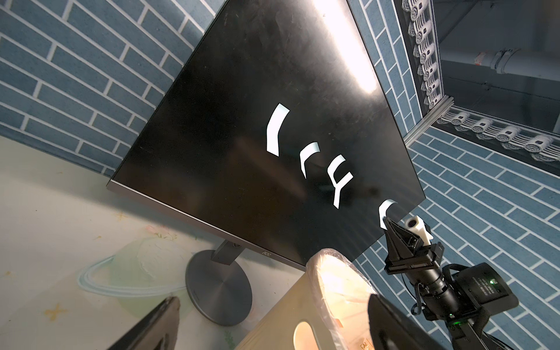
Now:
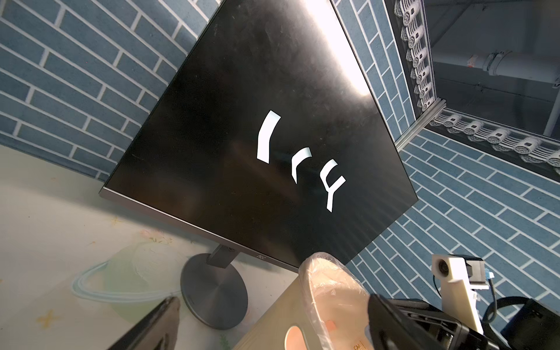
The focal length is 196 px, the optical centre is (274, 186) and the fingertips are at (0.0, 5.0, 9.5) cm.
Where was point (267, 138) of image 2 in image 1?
[276, 131]
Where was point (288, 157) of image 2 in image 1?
[296, 152]
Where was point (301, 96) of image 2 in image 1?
[310, 89]
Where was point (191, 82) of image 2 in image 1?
[199, 73]
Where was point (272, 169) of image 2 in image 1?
[279, 163]
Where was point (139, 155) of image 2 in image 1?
[147, 148]
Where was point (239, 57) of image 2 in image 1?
[248, 47]
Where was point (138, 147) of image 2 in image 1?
[145, 140]
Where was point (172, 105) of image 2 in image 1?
[180, 97]
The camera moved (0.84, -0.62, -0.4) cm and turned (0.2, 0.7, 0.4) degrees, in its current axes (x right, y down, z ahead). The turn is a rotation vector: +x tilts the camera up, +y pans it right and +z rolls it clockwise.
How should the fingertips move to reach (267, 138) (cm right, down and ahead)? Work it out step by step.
Match in image 1: (276, 131)
Lens distortion: small
With the camera's turn undone = (276, 131) rotated by (-0.2, -0.7, -0.4) degrees = (273, 132)
Shift in x = 273 - 267 = 6 px, too small to triangulate
Estimated depth ≈ 29.6 cm
Right of the camera ≈ -1.0 cm
Down from the camera ≈ -6.8 cm
From the fingertips = (right, down, depth) - fingertips = (-1.0, -6.8, 29.6) - (0.0, 5.0, 9.5) = (-1.0, -11.8, 20.1) cm
Between the fingers? no
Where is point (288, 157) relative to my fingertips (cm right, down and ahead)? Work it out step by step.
Match in image 1: (296, 152)
Lens distortion: small
With the camera's turn undone = (296, 152) rotated by (-0.2, -0.7, -0.4) degrees = (293, 153)
Shift in x = 293 - 288 = 5 px, too small to triangulate
Estimated depth ≈ 32.7 cm
Right of the camera ≈ 2.3 cm
Down from the camera ≈ -4.4 cm
From the fingertips = (right, down, depth) - fingertips = (2.3, -4.4, 32.7) - (0.0, 5.0, 9.5) = (2.3, -9.4, 23.2) cm
Between the fingers? no
